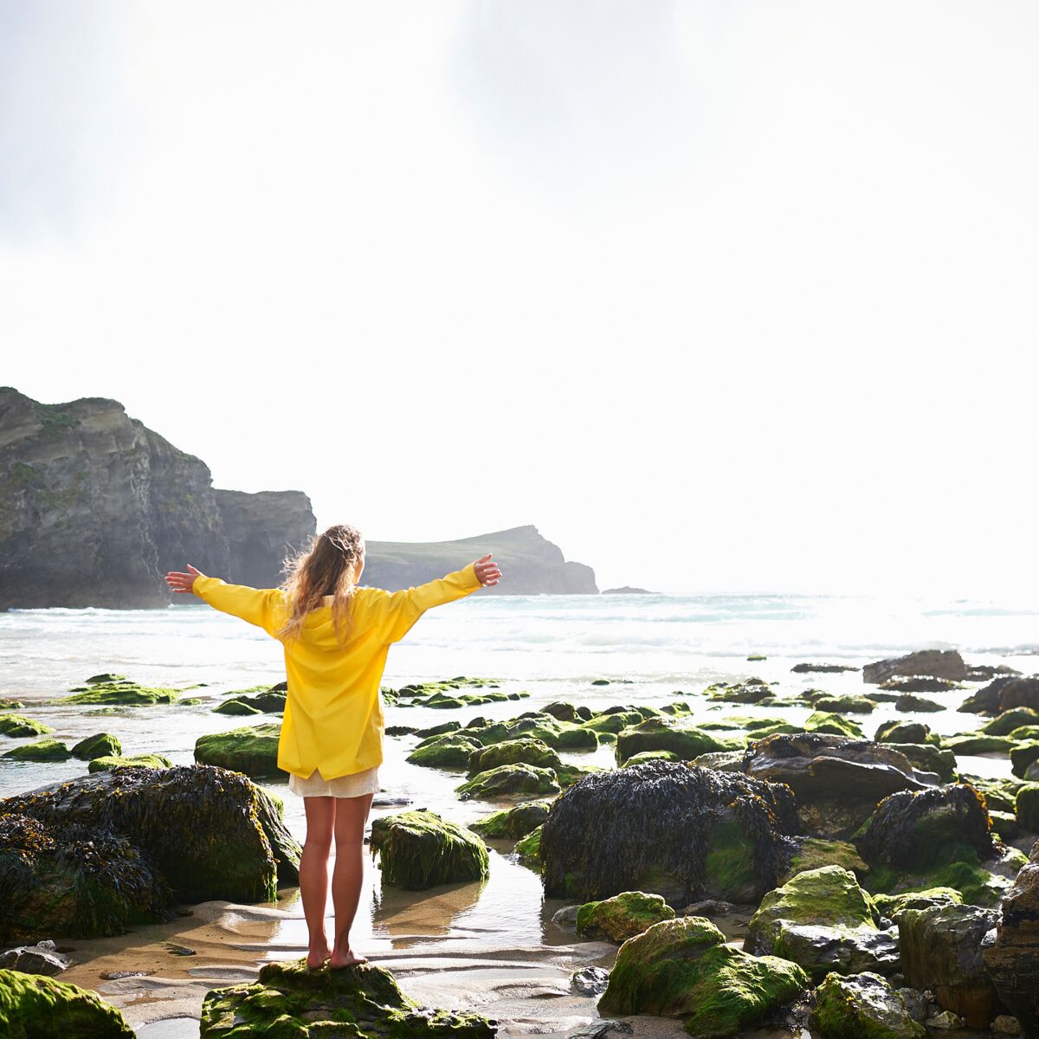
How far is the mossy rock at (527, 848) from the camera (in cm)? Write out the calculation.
Opposite edges: (537, 826), (536, 871)
True size ≈ 36.7 cm
Size in the image = √((537 − 536)² + (871 − 826)²) = 45 px
Focal length ≈ 890 px
Distance from the camera = focal length × true size / size in the image = 890 × 36.7 / 45 = 725.8 cm
